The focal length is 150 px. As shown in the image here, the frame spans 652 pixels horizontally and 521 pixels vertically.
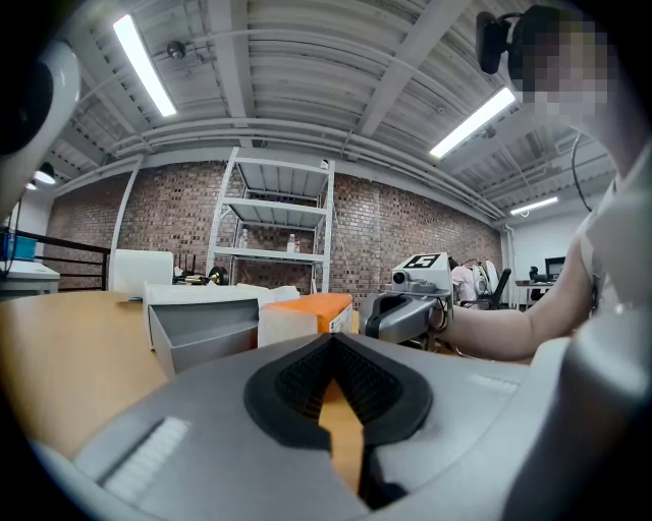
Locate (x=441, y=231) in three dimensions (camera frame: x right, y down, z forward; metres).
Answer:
(2.147, -0.514, 2.492)

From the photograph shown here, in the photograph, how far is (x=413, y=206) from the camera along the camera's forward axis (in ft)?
7.760

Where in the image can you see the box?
(306, 311)

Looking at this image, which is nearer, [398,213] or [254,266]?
[254,266]

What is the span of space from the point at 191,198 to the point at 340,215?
6.614 feet

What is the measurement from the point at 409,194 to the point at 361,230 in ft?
4.020

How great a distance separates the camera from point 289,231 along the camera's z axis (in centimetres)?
178.7

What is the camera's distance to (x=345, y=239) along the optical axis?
2.006 meters

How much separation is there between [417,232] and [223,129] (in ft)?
10.397

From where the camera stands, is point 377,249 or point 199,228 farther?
point 377,249

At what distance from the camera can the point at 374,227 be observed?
83.59 inches

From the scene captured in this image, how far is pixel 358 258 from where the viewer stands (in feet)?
6.597

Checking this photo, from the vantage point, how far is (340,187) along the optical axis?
6.820 feet

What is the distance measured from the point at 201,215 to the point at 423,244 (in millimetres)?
3264

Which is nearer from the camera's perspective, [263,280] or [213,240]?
[213,240]

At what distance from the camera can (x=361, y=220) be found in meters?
2.087

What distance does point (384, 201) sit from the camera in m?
2.227

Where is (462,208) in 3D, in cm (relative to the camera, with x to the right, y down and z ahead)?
(301.4, -114.0, 271.2)
